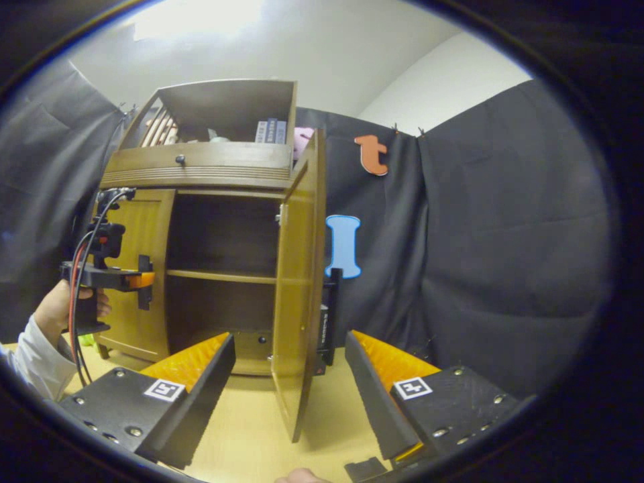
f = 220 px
Give me the direct distance from the spot at (106, 259) to the spot at (421, 162).
A: 1.041m B: 1.573m
B

closest to cam between the spot at (226, 338) and the spot at (421, 162)?
A: the spot at (421, 162) B: the spot at (226, 338)
B

Estimate depth: the spot at (403, 144).
A: 2.547m B: 1.161m
B

Any idea how far the spot at (430, 255) is from the spot at (403, 144)?
A: 1.588m B: 2.279m C: 0.770m D: 1.106m
C

